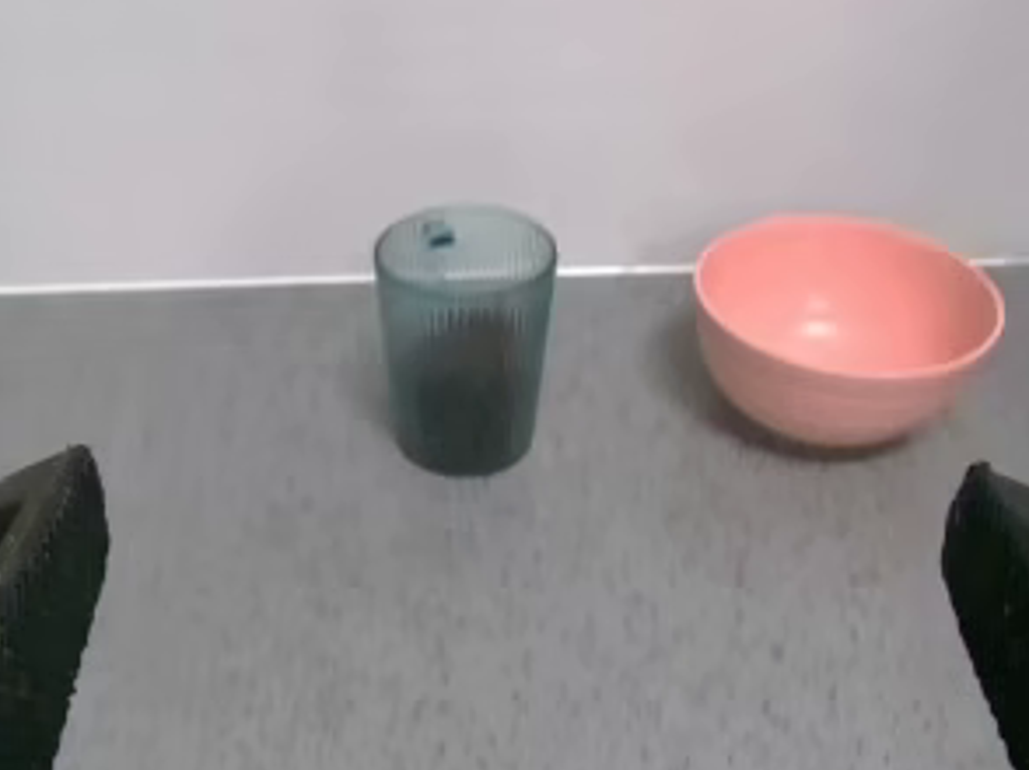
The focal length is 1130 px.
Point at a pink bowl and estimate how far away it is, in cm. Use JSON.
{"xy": [852, 316], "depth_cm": 60.8}
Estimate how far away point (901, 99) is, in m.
0.644
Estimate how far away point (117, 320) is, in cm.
68.7
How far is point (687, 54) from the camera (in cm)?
62.7
